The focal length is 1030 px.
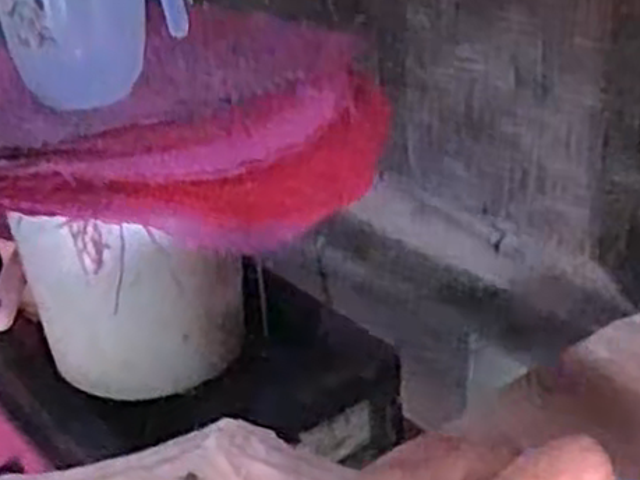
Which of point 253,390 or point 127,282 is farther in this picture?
point 253,390

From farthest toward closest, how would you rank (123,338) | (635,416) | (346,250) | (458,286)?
(346,250), (458,286), (123,338), (635,416)

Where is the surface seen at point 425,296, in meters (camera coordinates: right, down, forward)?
(0.125, 0.067, 1.241)

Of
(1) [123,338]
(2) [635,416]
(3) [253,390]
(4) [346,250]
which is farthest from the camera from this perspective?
(4) [346,250]

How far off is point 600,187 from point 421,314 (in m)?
0.263

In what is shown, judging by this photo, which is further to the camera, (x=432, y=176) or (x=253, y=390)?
(x=432, y=176)

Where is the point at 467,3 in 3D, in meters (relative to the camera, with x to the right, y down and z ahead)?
(0.167, -0.268, 1.192)

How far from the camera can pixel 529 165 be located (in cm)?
117.7

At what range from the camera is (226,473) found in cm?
36.6

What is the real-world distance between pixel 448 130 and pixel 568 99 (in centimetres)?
19.4

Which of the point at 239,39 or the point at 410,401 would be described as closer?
the point at 239,39

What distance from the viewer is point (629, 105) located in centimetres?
105.5

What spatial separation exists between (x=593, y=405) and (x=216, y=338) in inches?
13.49

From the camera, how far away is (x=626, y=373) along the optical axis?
0.831m

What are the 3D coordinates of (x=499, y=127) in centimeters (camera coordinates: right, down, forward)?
(20.5, -12.9, 120.5)

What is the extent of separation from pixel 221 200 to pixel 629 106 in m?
0.501

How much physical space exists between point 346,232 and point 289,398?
1.306ft

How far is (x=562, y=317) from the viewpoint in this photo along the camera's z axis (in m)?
1.070

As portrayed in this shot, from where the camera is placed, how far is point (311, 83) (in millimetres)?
830

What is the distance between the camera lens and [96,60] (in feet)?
2.763

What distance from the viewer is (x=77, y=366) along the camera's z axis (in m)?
0.983

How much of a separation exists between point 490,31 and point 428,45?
0.098 m

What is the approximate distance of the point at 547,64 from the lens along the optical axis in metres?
1.123
